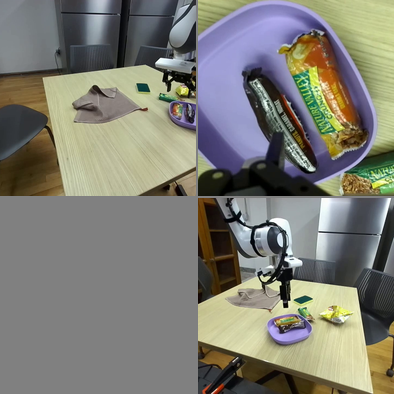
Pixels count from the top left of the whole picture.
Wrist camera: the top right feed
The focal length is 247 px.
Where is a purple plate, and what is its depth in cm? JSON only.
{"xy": [214, 95], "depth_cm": 26.4}
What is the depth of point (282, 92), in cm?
25.3
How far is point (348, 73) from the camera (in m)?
0.22
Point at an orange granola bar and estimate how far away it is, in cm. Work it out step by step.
Location: (325, 92)
Edges: (299, 36), (355, 149)
Span in the image = √((355 − 299)² + (149 − 36)²) = 126 px
True span ≈ 12.0 cm
Distance = focal length × true span / span in the image = 247 × 12.0 / 126 = 23.5 cm
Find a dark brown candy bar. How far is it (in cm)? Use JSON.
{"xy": [278, 119], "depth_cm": 23.9}
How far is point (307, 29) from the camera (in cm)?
22.1
